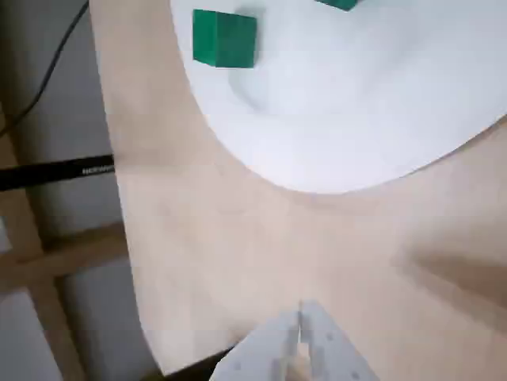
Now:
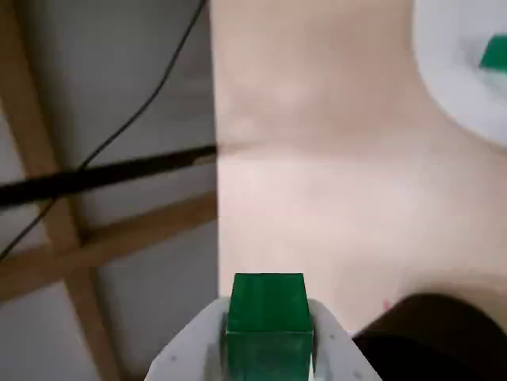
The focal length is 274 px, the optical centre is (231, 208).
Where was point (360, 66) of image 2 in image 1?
[169, 66]
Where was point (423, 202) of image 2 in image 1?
[233, 228]
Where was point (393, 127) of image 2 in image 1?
[200, 137]
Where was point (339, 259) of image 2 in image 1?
[193, 290]
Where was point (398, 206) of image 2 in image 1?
[218, 232]
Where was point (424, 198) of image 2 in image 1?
[233, 224]
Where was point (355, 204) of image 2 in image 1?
[191, 227]
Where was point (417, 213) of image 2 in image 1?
[231, 241]
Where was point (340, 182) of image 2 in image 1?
[178, 202]
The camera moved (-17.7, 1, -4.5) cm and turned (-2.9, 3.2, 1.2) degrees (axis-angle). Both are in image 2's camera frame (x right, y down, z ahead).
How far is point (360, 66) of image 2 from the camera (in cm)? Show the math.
Same point in image 1: (169, 66)
Lens distortion: small
Corrected for the turn = (169, 66) rotated by (2.9, -3.2, -1.2) degrees = (147, 47)
Disparity in x = 147 - 360 = -213 px
Pixels from centre = 147 - 231 = -84 px
Depth = (focal length * move right - pixels from centre * move ahead) / disparity = (274 * (-17.7) - (-84) * (-4.5)) / (-213) = (-4849.8 - 378) / (-213) = -5227.8 / (-213) = 24.5 cm
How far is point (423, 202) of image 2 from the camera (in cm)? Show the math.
Same point in image 1: (233, 228)
Lens distortion: small
Corrected for the turn = (233, 228) rotated by (2.9, -3.2, -1.2) degrees = (218, 214)
Disparity in x = 218 - 423 = -205 px
Pixels from centre = 218 - 231 = -13 px
Depth = (focal length * move right - pixels from centre * move ahead) / disparity = (274 * (-17.7) - (-13) * (-4.5)) / (-205) = (-4849.8 - 58.5) / (-205) = -4908.3 / (-205) = 23.9 cm
